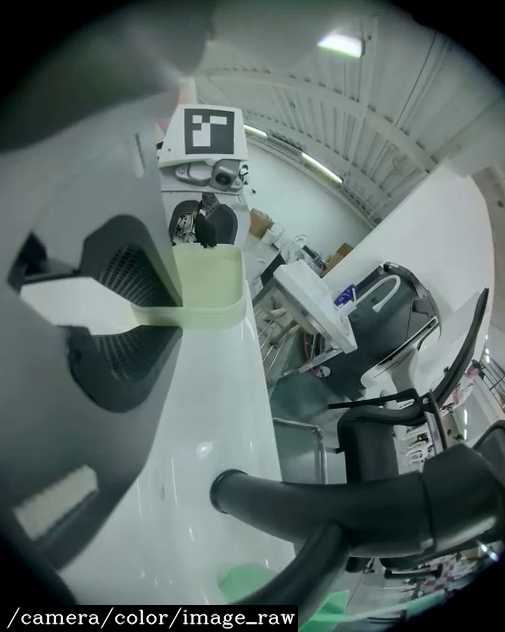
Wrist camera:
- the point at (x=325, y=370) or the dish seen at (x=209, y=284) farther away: the point at (x=325, y=370)
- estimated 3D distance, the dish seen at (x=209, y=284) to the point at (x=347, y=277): 1438 mm
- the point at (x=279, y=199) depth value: 3836 mm
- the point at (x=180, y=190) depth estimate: 124 mm
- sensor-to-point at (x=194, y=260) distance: 141 mm
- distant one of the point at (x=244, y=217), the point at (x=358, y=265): the point at (x=358, y=265)
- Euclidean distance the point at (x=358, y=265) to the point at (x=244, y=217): 1378 mm
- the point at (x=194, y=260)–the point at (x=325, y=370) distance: 1214 mm
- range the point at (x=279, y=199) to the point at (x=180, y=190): 5178 mm
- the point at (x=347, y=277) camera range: 1215 mm
